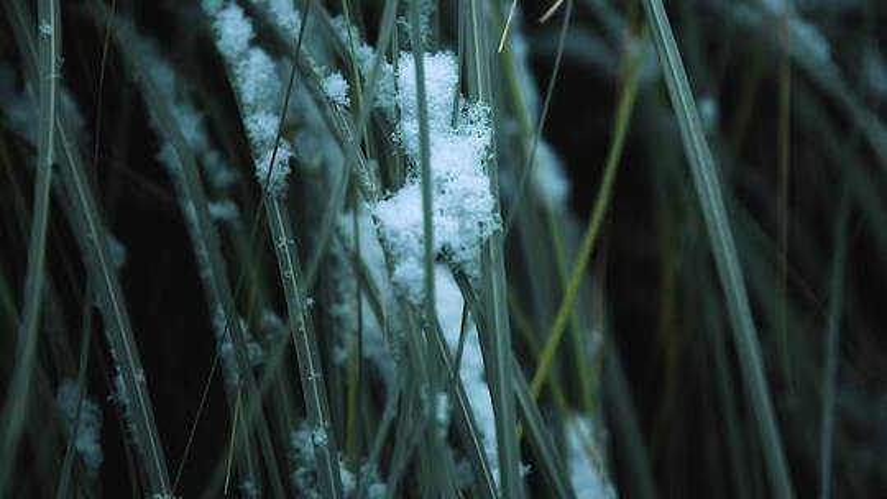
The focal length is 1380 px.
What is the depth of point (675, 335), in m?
0.557
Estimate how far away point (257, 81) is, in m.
0.409
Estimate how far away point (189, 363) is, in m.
0.514
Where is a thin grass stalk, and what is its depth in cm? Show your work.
Location: (593, 224)
Opposite edges: (534, 398), (639, 59)
Apparent size = √((639 − 534)² + (398 − 59)²) = 355 px
Actual size ≈ 11.5 cm
Depth = focal length × actual size / apparent size = 1380 × 11.5 / 355 = 44.7 cm
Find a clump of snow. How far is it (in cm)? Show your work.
Location: (445, 174)
Opposite edges: (419, 302), (445, 53)
Apparent size = √((445 − 419)² + (302 − 53)²) = 250 px
Actual size ≈ 6.4 cm
Depth = focal length × actual size / apparent size = 1380 × 6.4 / 250 = 35.3 cm
